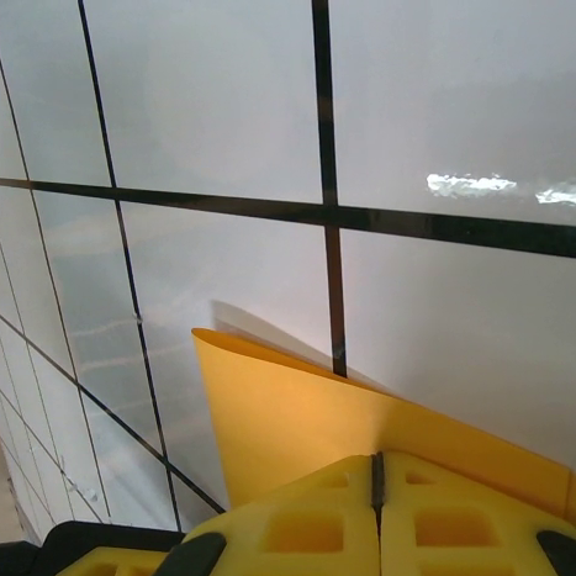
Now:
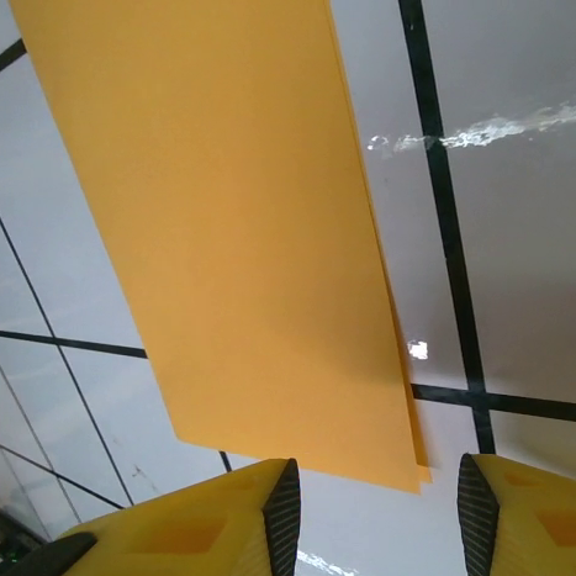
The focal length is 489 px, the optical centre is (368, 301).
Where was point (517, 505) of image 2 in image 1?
on the gripper
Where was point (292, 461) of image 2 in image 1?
on the gripper
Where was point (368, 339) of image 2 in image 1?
out of view
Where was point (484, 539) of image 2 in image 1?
on the gripper
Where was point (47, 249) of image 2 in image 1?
out of view
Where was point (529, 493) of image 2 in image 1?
on the gripper
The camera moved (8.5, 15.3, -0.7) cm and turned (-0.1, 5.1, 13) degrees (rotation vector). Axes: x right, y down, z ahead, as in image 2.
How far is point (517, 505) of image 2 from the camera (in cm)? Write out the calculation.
Same point in image 1: it moves with the camera, so can't triangulate
Estimated depth ≈ 6.9 cm
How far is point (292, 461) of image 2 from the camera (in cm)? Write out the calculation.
Same point in image 1: it moves with the camera, so can't triangulate
Estimated depth ≈ 9.1 cm
